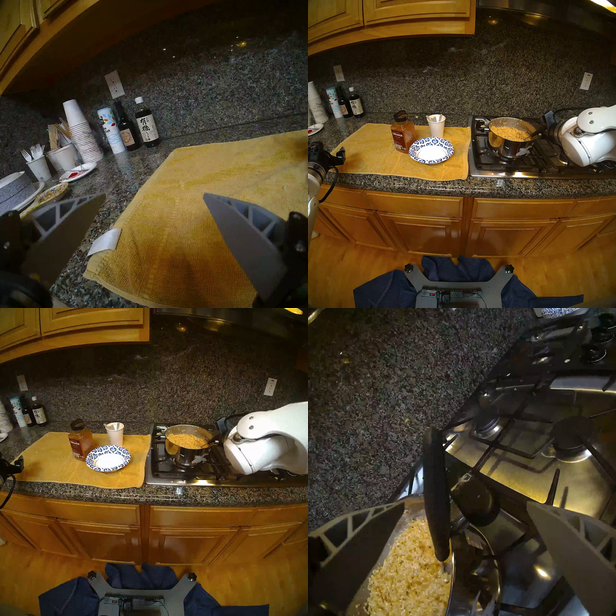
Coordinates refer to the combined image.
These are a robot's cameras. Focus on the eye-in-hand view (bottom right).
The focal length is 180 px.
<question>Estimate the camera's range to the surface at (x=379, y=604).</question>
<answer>Roughly 20.9 cm from the viewpoint.</answer>
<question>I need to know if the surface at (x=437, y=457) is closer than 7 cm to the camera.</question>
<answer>no</answer>
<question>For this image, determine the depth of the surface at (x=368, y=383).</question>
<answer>Maybe 46.6 cm.</answer>
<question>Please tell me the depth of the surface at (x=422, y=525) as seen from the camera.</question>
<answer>About 26.5 cm from the camera.</answer>
